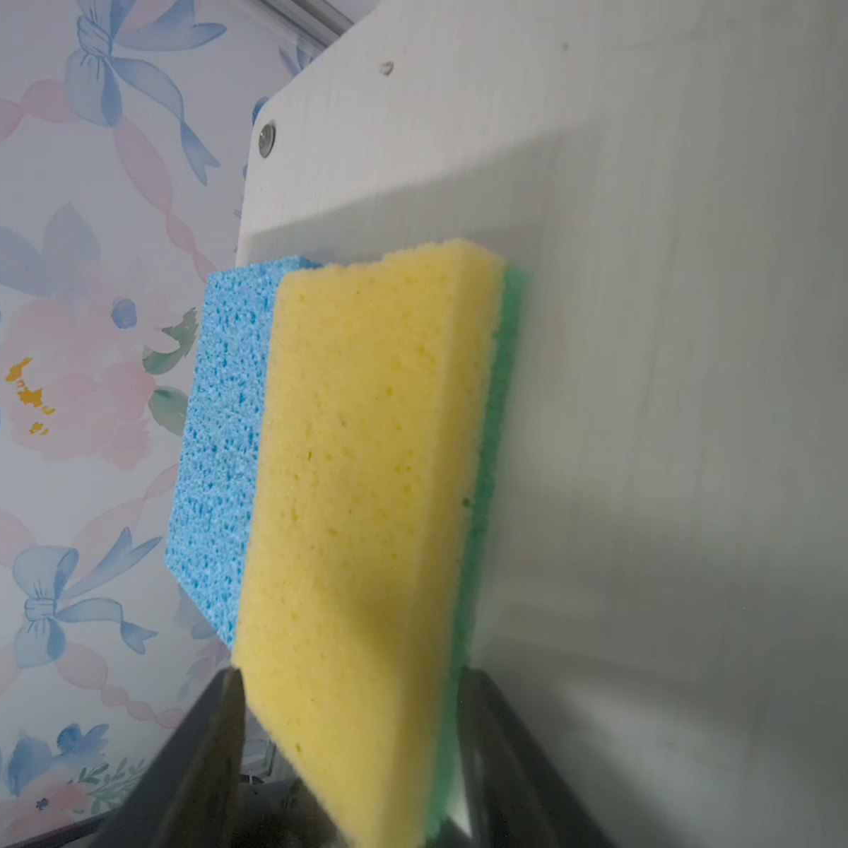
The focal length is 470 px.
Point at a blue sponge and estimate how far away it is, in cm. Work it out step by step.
Location: (218, 472)
Endpoints: (189, 596), (265, 263)
Apparent size = √((265 - 189)² + (596 - 263)²) = 342 px
Actual size ≈ 12.0 cm
Depth = focal length × actual size / apparent size = 470 × 12.0 / 342 = 16.5 cm
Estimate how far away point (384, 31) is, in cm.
14.7
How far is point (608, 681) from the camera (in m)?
0.08
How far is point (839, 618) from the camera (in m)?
0.06
